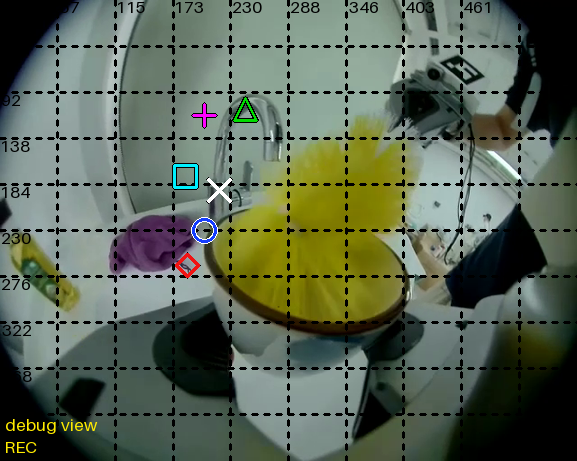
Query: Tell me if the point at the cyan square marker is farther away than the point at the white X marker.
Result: Yes.
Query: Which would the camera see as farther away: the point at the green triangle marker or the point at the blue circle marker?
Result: The point at the blue circle marker.
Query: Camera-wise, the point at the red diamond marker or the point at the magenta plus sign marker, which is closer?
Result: The point at the red diamond marker.
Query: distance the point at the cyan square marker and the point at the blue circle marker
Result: 7.7 inches.
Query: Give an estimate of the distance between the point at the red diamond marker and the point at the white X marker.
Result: 6.1 inches.
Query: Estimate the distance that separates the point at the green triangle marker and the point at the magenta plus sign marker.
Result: 9.4 inches.
